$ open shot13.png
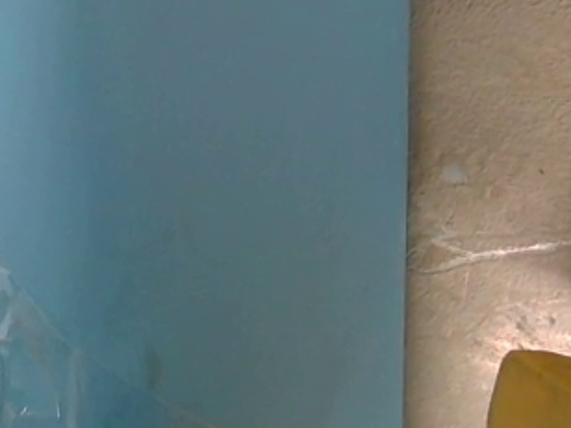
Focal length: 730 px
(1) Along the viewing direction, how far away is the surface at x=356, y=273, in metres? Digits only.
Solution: 0.111
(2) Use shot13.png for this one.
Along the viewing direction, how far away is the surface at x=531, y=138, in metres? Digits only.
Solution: 0.109
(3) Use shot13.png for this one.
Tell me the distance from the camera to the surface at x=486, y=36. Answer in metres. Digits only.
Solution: 0.107
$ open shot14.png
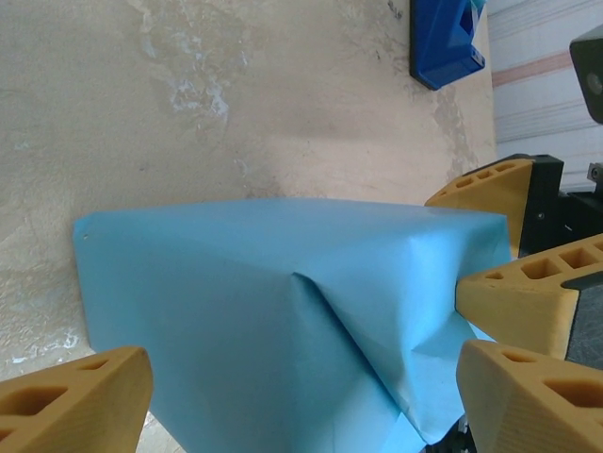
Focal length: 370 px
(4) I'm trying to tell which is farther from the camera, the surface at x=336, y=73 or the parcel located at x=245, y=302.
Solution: surface at x=336, y=73
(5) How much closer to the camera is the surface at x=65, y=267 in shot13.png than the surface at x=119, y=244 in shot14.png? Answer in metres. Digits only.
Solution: 0.065
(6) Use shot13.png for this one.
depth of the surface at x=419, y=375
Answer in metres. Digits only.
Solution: 0.132
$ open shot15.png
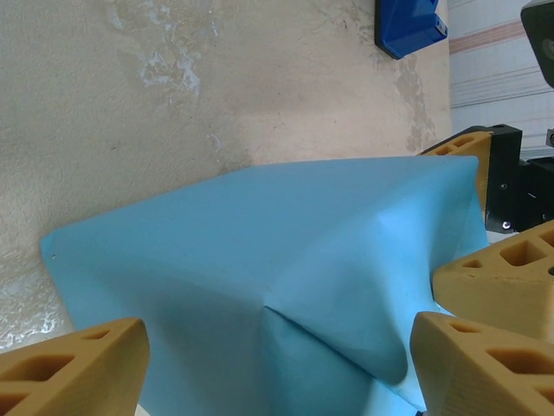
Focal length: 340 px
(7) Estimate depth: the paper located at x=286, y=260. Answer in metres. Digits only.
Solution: 0.082
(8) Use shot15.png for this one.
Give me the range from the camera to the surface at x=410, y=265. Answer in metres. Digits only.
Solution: 0.109
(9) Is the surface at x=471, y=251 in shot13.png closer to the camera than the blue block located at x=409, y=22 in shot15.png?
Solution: yes
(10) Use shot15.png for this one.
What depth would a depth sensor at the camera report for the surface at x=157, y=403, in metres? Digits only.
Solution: 0.128
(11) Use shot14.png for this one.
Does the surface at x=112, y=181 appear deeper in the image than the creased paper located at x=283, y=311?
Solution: yes
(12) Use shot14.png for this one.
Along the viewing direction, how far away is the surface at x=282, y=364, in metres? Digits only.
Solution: 0.088
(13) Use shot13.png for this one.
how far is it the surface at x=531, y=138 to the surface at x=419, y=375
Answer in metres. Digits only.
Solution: 0.046
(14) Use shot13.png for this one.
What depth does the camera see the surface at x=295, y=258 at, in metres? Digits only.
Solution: 0.100
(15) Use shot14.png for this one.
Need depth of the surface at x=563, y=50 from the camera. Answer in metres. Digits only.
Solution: 0.621
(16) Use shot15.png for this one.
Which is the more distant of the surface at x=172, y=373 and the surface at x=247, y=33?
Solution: surface at x=247, y=33
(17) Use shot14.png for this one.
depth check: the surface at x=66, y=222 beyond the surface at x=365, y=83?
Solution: no
